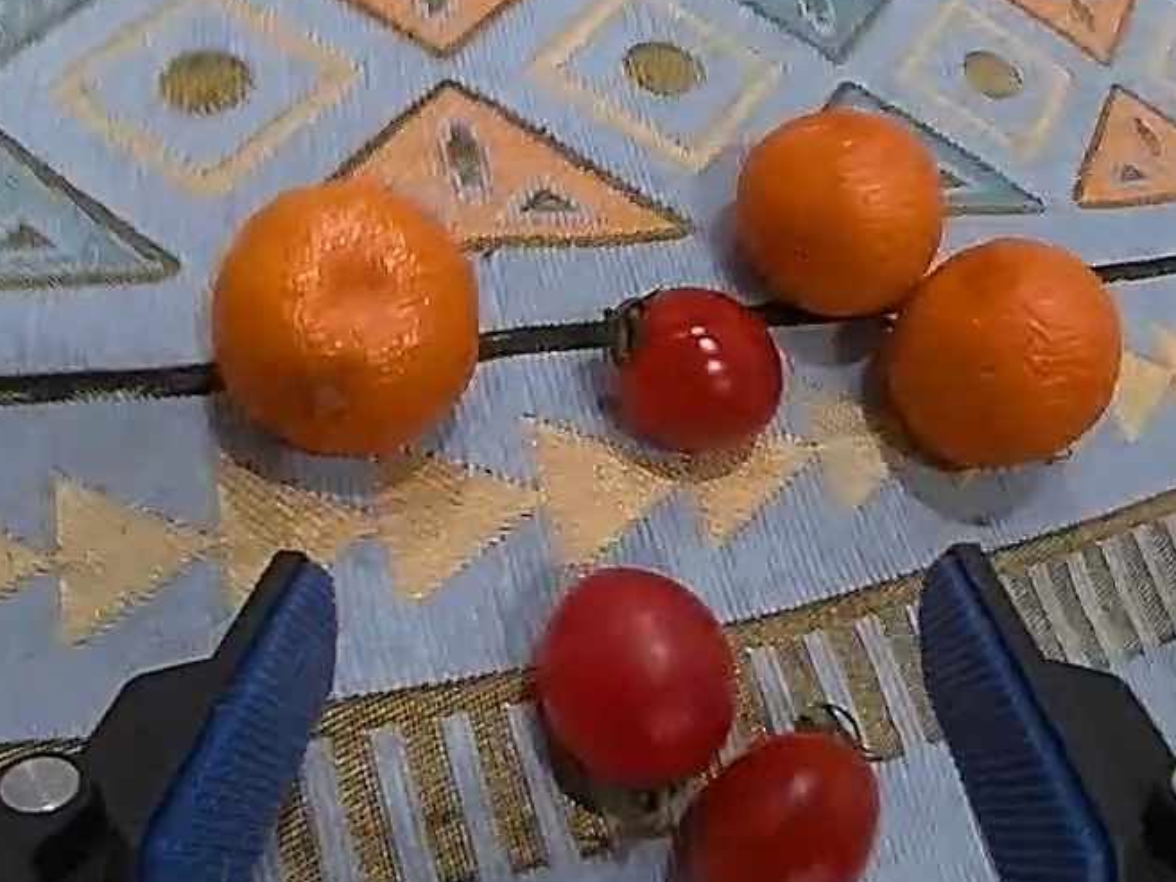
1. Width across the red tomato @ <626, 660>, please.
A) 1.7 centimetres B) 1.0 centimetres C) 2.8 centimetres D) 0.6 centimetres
C) 2.8 centimetres
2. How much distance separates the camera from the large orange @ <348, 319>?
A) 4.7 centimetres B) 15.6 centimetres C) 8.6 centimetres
B) 15.6 centimetres
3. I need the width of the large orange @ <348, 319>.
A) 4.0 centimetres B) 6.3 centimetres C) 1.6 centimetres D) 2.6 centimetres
A) 4.0 centimetres
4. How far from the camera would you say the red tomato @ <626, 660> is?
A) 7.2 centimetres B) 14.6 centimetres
B) 14.6 centimetres
